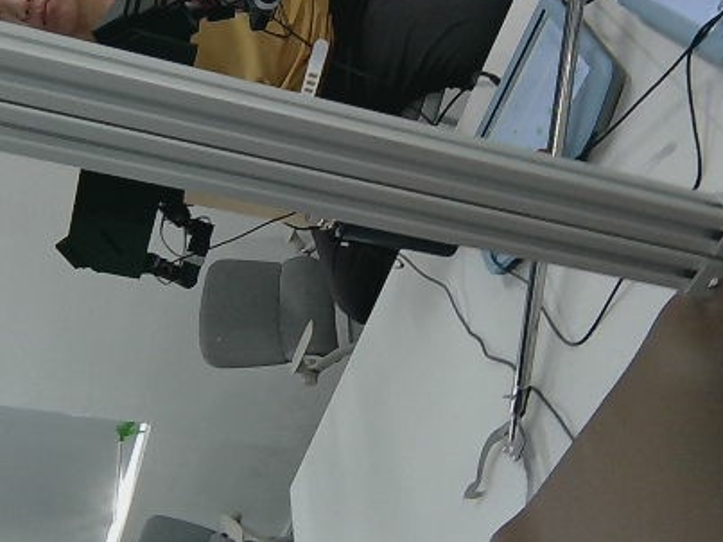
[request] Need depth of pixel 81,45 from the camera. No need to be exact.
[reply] 42 centimetres.
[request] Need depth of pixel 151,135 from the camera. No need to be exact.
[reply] 44 centimetres.
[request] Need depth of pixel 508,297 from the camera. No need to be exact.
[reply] 106 centimetres.
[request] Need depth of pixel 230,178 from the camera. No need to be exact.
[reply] 47 centimetres.
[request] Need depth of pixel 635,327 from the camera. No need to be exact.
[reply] 82 centimetres.
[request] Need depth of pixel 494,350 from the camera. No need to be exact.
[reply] 107 centimetres.
